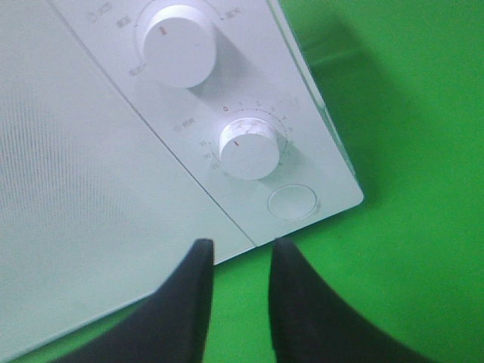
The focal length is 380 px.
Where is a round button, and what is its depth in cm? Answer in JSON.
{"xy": [293, 202], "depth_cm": 26.0}
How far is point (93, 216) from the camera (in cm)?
27.0
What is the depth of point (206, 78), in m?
0.207
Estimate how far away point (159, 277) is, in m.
0.090
